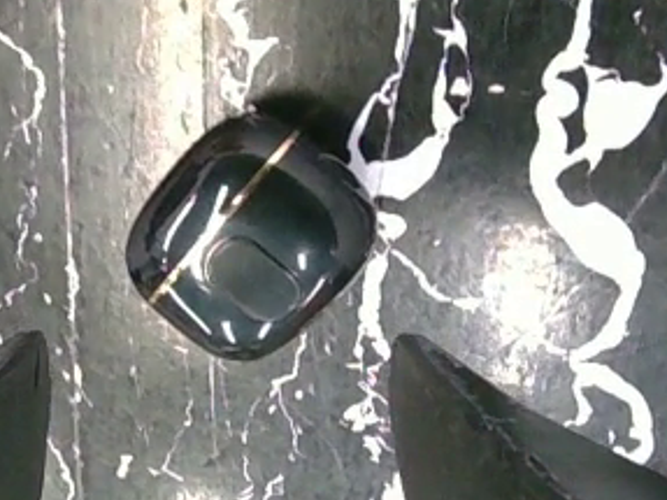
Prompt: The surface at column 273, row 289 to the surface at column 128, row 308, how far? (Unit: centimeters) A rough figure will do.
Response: 5 cm

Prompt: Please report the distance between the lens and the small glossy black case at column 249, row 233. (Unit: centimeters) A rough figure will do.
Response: 18 cm

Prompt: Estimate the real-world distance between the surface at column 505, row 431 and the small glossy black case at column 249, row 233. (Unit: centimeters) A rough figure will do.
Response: 9 cm

